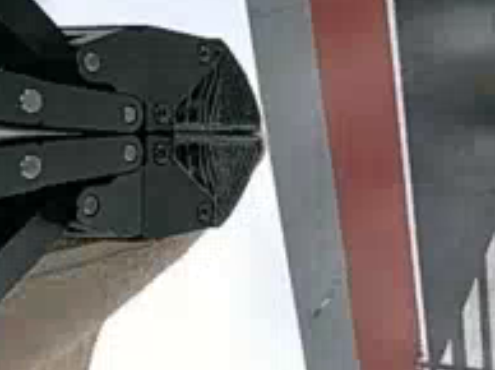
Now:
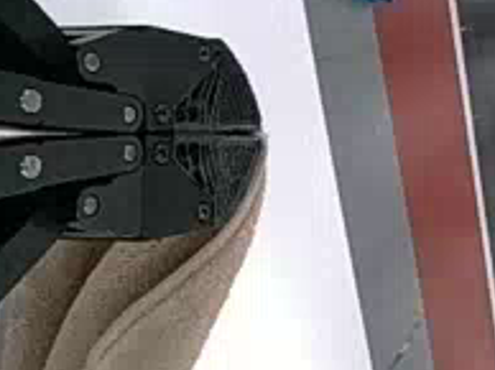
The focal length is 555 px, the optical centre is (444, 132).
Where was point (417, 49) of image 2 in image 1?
[349, 7]
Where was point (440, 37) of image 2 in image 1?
out of view
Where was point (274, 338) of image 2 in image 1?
[203, 276]
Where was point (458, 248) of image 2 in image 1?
[382, 208]
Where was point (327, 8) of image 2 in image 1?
out of view
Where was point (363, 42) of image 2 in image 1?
out of view
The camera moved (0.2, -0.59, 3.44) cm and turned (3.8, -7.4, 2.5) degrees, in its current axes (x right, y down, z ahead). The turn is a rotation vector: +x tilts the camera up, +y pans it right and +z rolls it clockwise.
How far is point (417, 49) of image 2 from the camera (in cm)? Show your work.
In image 1: (349, 7)
Lens distortion: small
With the camera's turn undone = (349, 7) rotated by (-3.8, 7.4, -2.5) degrees = (418, 49)
Parallax in x = 418 - 417 = 1 px, too small to triangulate
Depth ~ 260.9 cm
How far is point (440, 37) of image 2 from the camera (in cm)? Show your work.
In image 1: out of view, so can't triangulate
Depth ~ 285.8 cm
